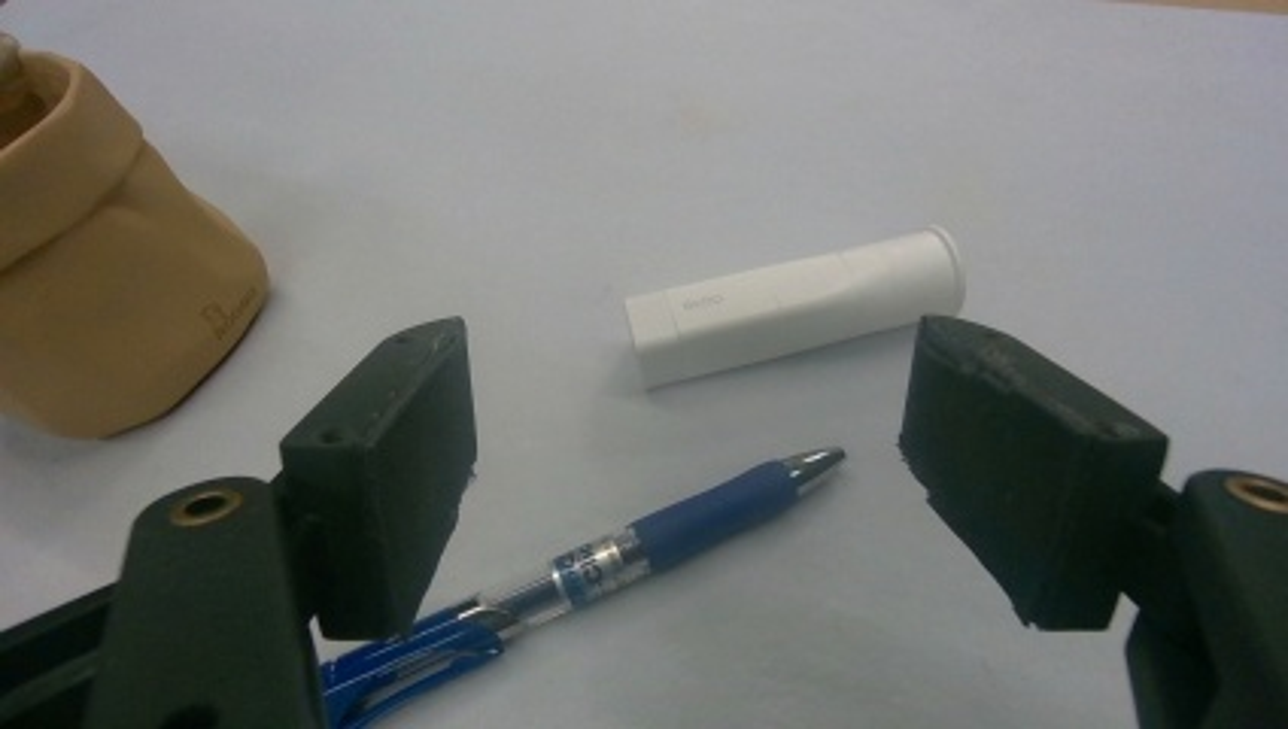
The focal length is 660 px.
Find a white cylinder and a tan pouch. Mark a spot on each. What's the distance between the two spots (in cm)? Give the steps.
White cylinder: pixel (736, 320), depth ≈ 17.0 cm
Tan pouch: pixel (132, 268), depth ≈ 16.7 cm
Offset across the image ≈ 15.5 cm
Depth offset = 17.0 − 16.7 = 0.3 cm
Total distance = √(offset across the image² + depth offset²) = √(15.5² + 0.3²) = 15.5 cm
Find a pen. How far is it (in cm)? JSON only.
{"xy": [381, 675], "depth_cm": 13.7}
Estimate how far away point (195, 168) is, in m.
0.267
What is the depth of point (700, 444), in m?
0.170
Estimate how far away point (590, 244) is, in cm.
22.0
